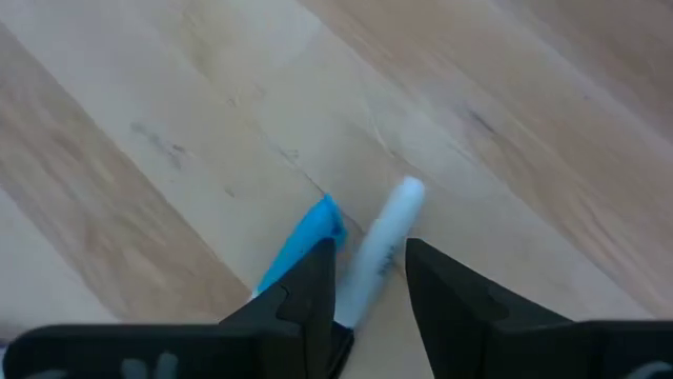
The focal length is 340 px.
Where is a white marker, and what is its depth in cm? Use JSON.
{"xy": [363, 279], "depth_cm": 10.9}
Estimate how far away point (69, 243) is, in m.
0.131
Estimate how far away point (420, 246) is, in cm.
9.9
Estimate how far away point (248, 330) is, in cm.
3.5
